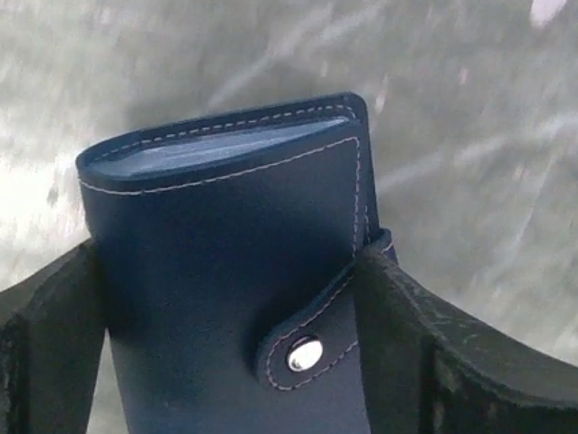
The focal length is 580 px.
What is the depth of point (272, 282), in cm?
13.7
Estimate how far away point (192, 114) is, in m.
0.150
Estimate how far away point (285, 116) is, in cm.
13.8
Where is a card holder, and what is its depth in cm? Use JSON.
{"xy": [229, 196], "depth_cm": 12.8}
